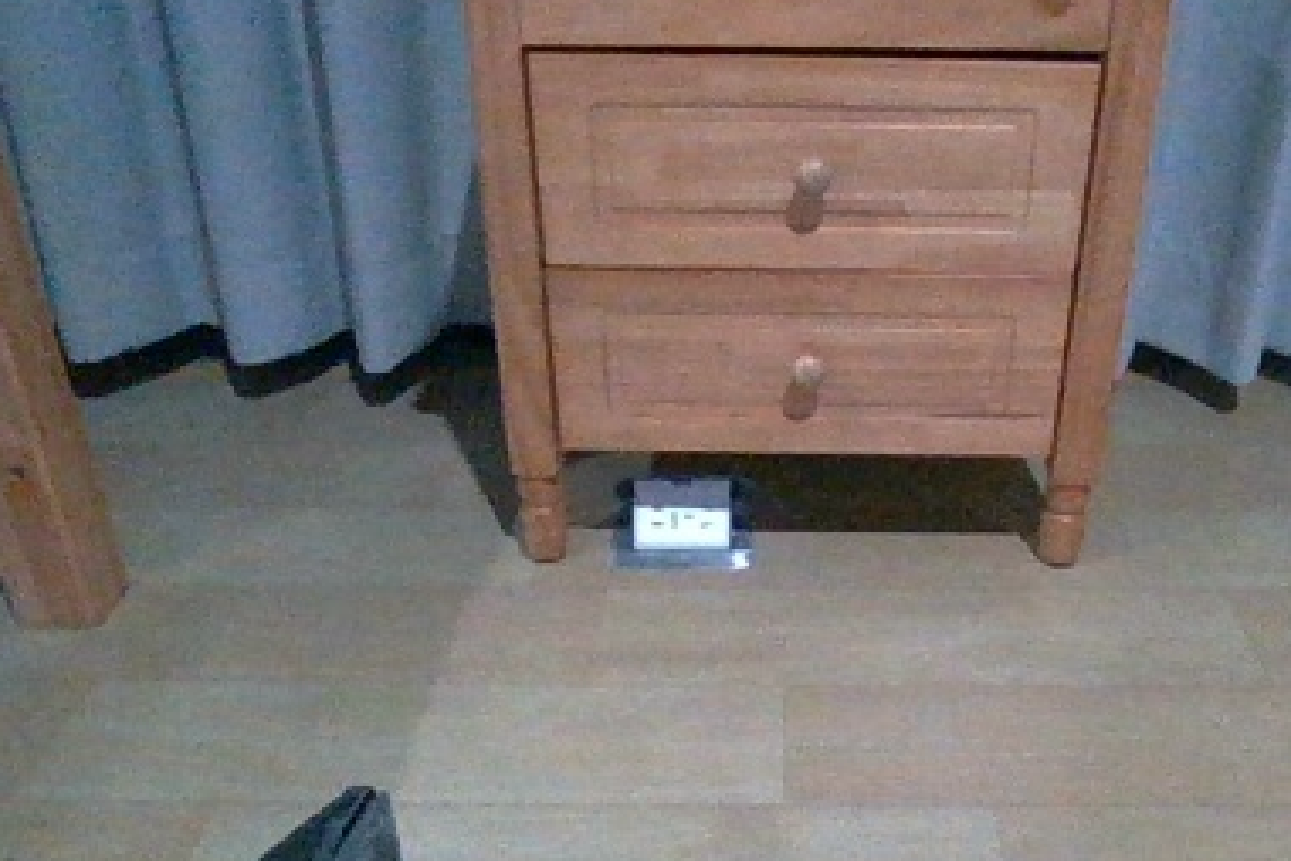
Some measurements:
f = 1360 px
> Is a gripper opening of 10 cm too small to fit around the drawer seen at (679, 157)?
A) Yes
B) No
A
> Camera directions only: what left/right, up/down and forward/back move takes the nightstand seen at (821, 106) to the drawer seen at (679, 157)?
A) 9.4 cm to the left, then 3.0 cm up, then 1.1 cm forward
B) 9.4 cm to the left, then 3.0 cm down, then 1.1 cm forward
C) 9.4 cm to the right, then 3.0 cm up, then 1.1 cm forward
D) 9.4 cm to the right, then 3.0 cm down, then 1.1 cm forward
B
